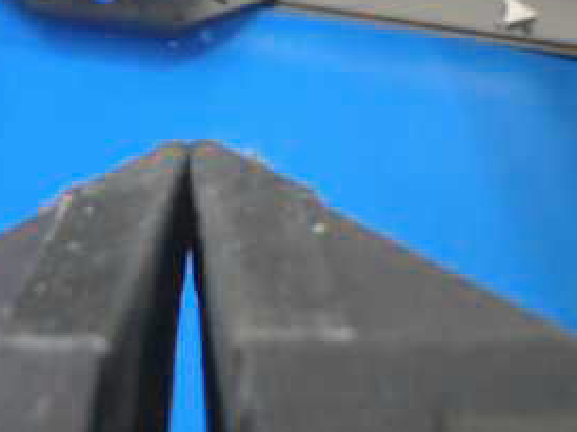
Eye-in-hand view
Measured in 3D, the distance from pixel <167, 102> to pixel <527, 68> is 0.243 m.
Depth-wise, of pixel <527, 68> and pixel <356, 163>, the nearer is pixel <356, 163>.
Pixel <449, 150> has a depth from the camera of 0.734 m.
